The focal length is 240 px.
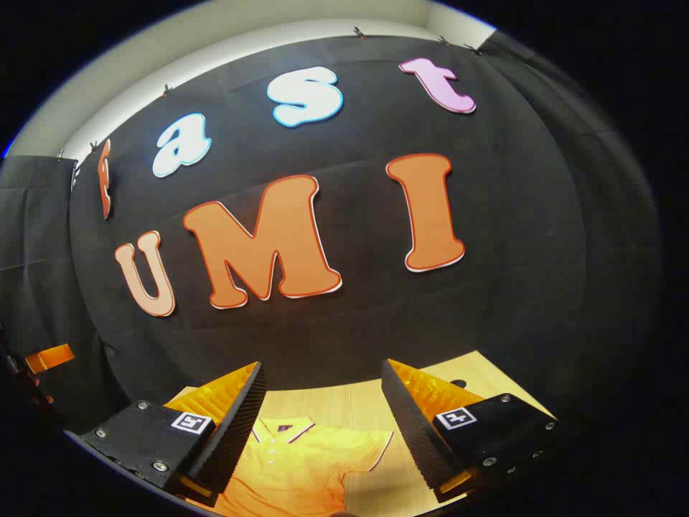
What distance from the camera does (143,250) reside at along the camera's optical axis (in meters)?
0.464

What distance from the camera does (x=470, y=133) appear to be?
0.455 metres

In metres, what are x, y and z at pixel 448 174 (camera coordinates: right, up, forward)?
(0.249, 0.221, 0.470)

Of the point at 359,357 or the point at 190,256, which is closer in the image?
the point at 190,256

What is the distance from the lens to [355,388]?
0.591 metres

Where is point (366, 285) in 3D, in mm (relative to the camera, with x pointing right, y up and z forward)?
(51, -69, 521)

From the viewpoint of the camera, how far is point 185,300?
19.95 inches

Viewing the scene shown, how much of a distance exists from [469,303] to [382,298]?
0.836 ft

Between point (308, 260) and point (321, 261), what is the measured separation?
0.027 metres

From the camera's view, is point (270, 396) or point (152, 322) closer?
point (152, 322)

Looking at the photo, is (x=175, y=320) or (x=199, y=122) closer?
(x=199, y=122)

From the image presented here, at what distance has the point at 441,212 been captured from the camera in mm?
486

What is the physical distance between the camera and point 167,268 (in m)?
0.485

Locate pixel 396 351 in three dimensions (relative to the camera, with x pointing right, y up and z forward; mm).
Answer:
(150, -286, 575)

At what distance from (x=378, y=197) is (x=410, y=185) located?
0.260 feet

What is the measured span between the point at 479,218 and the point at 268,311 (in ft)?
1.908

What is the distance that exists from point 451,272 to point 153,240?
788mm

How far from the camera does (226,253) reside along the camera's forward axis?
48.5 cm

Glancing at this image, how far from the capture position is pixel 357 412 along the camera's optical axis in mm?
478

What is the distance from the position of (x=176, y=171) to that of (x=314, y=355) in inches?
26.90

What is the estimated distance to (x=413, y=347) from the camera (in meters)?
0.575
